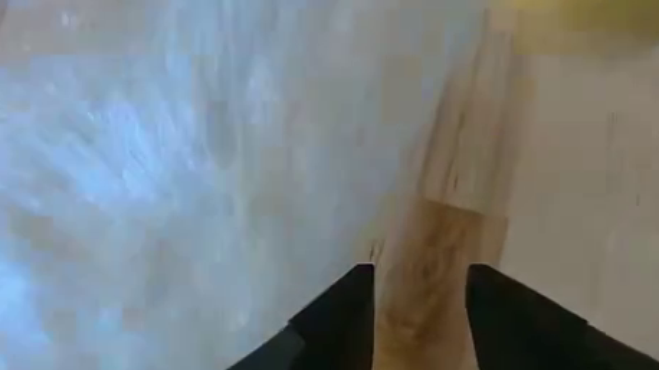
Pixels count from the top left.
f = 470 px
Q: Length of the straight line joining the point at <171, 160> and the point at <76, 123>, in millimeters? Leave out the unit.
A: 41
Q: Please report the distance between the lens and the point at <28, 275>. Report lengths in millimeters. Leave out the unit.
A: 189
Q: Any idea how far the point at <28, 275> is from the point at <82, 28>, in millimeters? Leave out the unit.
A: 104
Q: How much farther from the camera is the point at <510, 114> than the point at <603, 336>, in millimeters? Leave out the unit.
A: 140
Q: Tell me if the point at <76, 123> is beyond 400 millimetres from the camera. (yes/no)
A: No
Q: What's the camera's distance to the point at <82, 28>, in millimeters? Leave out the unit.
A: 211
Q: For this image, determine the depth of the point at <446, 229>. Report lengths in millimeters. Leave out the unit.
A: 195
